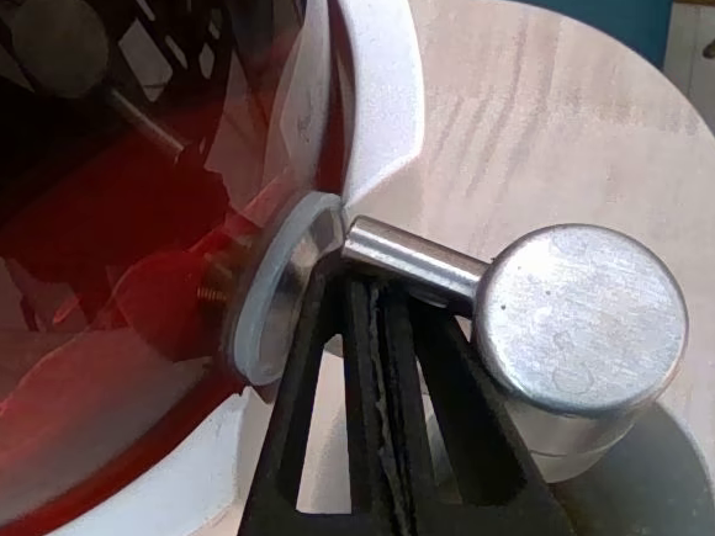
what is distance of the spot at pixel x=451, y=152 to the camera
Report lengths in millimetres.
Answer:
417 mm
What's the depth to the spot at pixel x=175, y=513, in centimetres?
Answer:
11.6 cm
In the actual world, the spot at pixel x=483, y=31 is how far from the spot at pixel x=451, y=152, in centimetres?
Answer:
7.6 cm
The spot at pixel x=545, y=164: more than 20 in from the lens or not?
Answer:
Nope
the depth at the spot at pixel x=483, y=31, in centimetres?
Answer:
44.3 cm
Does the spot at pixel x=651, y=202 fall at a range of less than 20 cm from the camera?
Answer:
Nope
